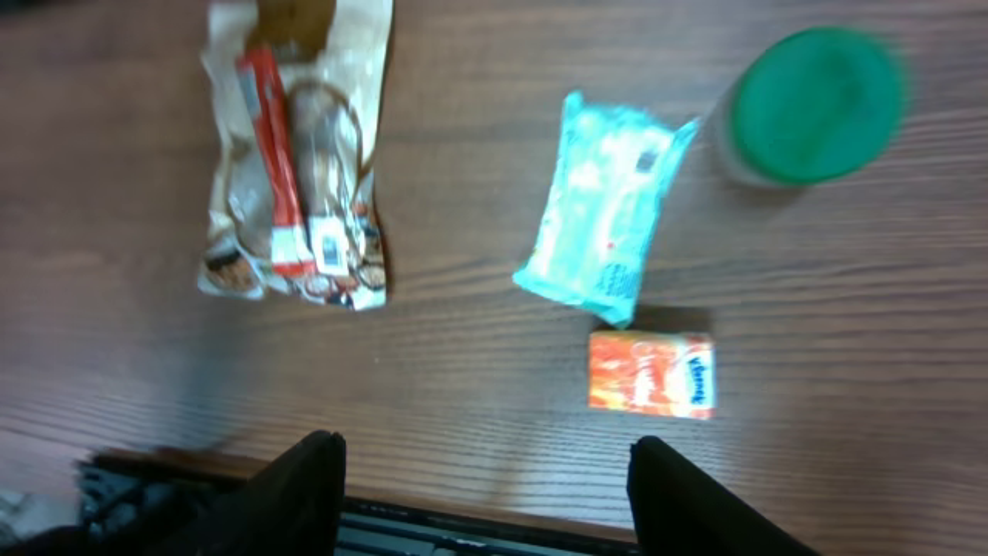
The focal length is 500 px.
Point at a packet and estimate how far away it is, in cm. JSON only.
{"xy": [622, 152], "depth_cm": 30.3}
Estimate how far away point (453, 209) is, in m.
0.358
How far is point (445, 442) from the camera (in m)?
0.389
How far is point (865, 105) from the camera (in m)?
0.210
